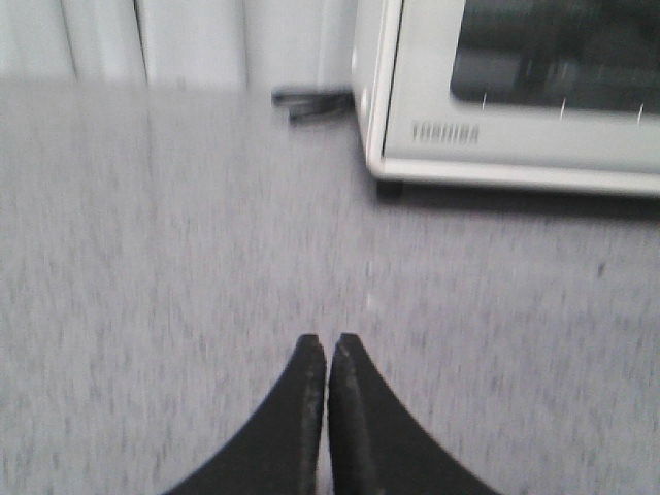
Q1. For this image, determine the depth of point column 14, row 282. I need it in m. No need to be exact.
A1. 0.25 m

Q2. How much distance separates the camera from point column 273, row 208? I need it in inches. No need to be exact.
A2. 13 in

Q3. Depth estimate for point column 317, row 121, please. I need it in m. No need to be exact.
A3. 0.48 m

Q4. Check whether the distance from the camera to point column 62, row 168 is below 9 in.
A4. no

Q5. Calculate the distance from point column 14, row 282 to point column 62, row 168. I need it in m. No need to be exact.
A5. 0.14 m

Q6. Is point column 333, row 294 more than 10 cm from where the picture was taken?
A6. yes

